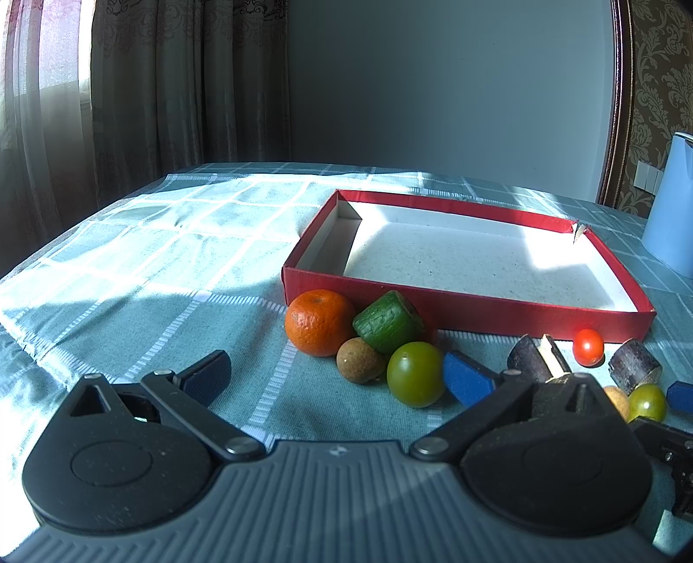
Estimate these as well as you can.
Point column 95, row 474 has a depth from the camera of 0.04 metres.
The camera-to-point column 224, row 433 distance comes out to 0.06 metres.
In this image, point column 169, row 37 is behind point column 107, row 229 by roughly 0.25 metres.
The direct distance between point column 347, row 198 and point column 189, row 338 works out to 0.24 metres.
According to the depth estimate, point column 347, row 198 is 0.37 metres from the camera.
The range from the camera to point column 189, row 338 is 0.20 metres.
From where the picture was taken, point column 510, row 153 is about 0.95 metres away.
